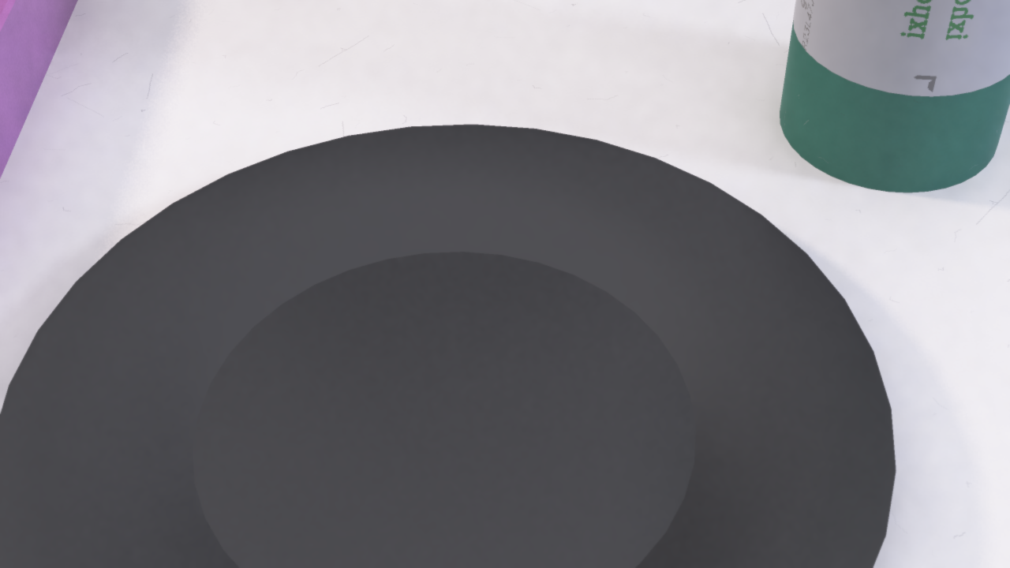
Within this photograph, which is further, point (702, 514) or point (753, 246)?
point (753, 246)

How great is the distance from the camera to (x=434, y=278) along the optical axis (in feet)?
1.416

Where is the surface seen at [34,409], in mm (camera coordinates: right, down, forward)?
(-131, 35, 383)

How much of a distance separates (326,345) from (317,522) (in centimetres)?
6.4

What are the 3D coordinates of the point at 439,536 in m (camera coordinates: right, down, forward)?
(-0.017, 0.066, 0.362)

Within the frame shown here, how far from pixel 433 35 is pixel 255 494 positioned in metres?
0.227

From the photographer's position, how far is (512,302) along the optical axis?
1.388ft

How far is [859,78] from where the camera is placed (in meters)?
0.438

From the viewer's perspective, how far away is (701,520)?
36.1 centimetres

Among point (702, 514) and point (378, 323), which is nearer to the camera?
point (702, 514)

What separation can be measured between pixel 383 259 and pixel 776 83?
16.9cm

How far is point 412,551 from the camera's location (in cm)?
35.8

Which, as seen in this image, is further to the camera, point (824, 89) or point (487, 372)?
point (824, 89)

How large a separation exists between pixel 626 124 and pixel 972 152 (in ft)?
0.387

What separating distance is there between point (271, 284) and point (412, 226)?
50 mm

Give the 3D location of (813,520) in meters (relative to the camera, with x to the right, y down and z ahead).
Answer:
(0.079, 0.060, 0.352)

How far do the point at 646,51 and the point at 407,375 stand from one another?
0.186 m

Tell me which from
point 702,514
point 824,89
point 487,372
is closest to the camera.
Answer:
point 702,514

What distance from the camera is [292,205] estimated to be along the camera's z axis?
446 mm

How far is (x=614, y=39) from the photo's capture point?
1.738ft

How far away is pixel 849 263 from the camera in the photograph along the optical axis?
17.26 inches

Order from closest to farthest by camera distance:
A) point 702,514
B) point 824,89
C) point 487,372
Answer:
point 702,514 < point 487,372 < point 824,89

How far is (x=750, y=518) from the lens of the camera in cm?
35.6
